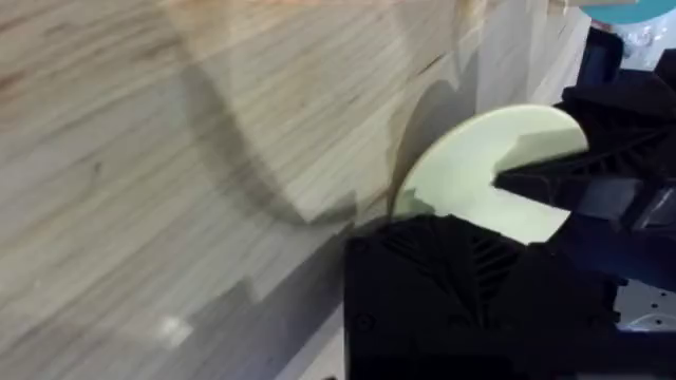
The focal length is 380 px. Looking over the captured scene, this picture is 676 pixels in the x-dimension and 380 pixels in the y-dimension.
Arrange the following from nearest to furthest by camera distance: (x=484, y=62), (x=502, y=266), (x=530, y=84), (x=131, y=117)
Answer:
(x=131, y=117) → (x=502, y=266) → (x=484, y=62) → (x=530, y=84)

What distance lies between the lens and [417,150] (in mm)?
204

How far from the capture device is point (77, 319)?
0.081m

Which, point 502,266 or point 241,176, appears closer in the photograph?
point 241,176

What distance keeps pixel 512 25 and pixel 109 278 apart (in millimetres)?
317

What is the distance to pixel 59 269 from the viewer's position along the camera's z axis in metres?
0.076

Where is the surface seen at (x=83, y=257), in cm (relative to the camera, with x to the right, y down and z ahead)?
(-5.2, 1.3, 7.9)

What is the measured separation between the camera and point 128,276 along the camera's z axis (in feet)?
0.289

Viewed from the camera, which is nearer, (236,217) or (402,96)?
(236,217)

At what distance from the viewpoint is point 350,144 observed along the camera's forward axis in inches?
5.90

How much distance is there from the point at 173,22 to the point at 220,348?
9.3 centimetres

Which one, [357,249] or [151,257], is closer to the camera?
[151,257]

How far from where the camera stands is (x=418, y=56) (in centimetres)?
17.8

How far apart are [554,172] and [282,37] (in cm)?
15.2

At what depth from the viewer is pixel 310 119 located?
4.97 inches

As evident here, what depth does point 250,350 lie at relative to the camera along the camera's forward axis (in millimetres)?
133

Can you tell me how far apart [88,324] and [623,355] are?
0.434 ft

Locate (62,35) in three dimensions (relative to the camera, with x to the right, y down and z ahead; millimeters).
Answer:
(-47, -27, 66)

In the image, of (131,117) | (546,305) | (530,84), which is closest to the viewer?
(131,117)

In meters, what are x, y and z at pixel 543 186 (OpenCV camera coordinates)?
(0.106, -0.004, 0.195)

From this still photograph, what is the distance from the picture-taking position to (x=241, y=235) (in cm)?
11.5

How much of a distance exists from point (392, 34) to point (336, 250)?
91mm
